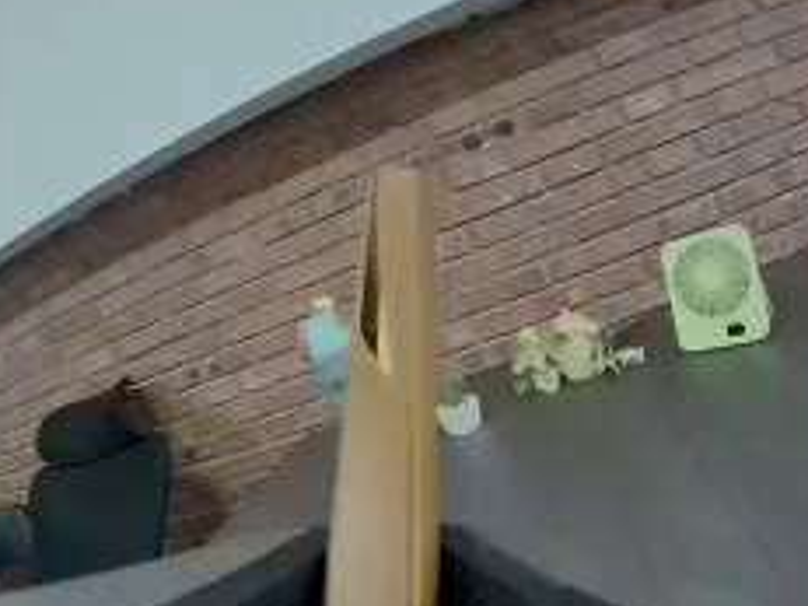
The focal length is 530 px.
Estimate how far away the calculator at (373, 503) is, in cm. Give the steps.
True size ≈ 1.9 cm
Edges: (335, 501), (440, 507)
Size in the image = √((440 − 335)² + (507 − 501)²) = 105 px
Distance from the camera = focal length × true size ÷ size in the image = 530 × 1.9 ÷ 105 = 9.6 cm
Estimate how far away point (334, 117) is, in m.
1.078
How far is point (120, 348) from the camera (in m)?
1.241
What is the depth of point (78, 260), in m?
1.240
